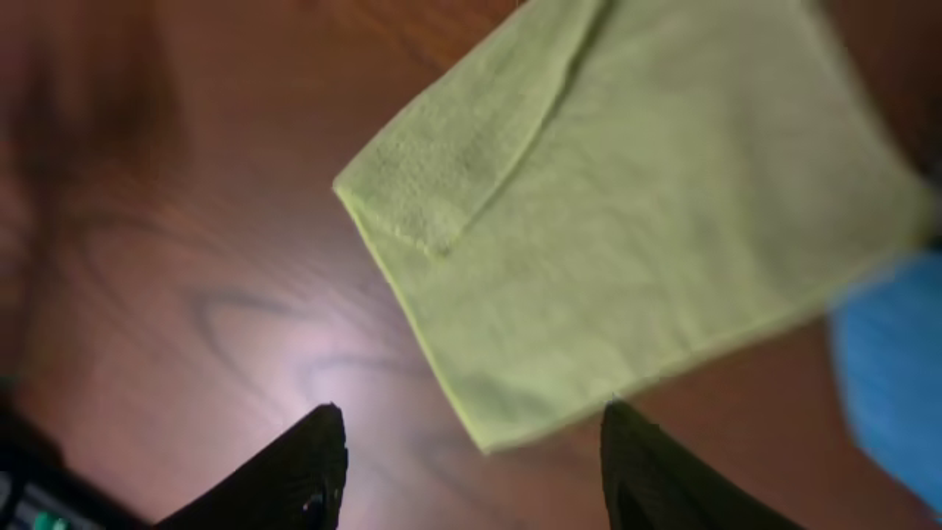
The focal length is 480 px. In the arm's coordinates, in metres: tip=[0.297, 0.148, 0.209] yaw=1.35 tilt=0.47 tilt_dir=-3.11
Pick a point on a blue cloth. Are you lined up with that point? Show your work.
Blue cloth: at (891, 374)
Spot straight below the gripper: (511, 327)
Error right in the image ≈ 0.203 m
Error up in the image ≈ -0.019 m
Image right, in the arm's axes = (cos(yaw), sin(yaw)) = (cos(1.35), sin(1.35)) = (0.219, 0.976)
Image up, in the arm's axes = (-sin(yaw), cos(yaw)) = (-0.976, 0.219)
Move = error right × image right + error up × image up = 0.203 × (0.219, 0.976) + (-0.019) × (-0.976, 0.219) = (0.063, 0.194) m
Goal = tip + move = (0.297, 0.148) + (0.063, 0.194) = (0.360, 0.342) m
Distance to move = √(0.063² + 0.194²) = 0.204 m
Lined up (within 0.02 m)? 0.204 ≥ 0.02, so no
